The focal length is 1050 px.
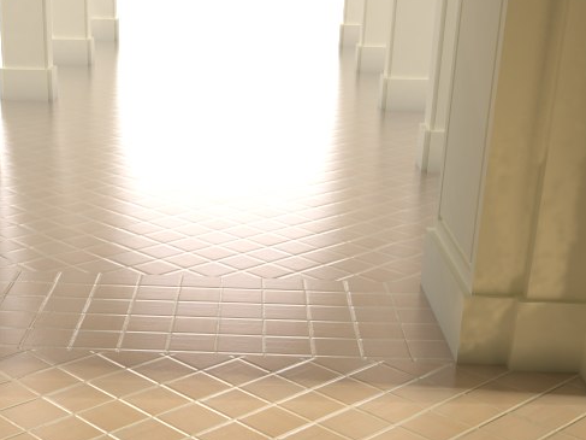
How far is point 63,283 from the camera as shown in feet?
24.5

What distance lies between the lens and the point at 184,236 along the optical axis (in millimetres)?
8742

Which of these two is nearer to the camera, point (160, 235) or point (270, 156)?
point (160, 235)

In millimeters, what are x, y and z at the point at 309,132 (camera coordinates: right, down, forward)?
(195, -1067, 13378)

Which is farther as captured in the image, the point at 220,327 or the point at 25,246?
the point at 25,246

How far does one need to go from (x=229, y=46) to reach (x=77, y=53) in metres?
4.21

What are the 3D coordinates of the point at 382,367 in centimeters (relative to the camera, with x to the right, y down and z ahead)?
(53, 87, 628)

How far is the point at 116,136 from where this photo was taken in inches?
499

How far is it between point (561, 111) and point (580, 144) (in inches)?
8.5

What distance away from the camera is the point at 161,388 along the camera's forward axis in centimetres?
582

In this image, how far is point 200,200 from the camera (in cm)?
991

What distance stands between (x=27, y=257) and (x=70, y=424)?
2.94m

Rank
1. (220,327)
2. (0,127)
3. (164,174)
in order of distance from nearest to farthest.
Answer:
(220,327) → (164,174) → (0,127)

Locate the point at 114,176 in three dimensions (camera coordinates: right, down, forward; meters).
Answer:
(-1.80, -0.44, 10.71)

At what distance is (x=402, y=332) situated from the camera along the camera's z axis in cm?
686

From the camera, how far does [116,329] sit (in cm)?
665

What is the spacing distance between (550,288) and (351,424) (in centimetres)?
154

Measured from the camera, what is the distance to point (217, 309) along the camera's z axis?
711 cm

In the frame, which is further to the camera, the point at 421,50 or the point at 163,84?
the point at 163,84

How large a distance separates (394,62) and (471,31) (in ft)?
27.1

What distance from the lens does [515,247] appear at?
6.27 m

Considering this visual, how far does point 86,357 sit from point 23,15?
9.50m

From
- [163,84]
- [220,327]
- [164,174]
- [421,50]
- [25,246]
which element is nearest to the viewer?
[220,327]
